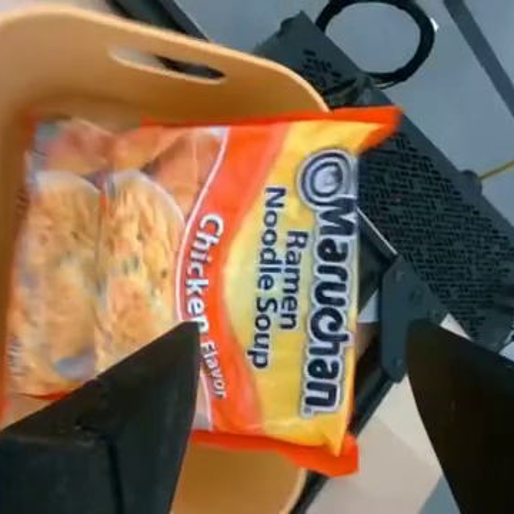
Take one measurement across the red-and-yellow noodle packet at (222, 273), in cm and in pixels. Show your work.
True span ≈ 13.9 cm
Opposite edges: (20, 249), (355, 290)
Apparent span = √((355 − 20)² + (290 − 249)²) = 337 px
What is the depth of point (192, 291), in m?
0.17
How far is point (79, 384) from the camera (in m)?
0.19
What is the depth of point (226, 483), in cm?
20.9
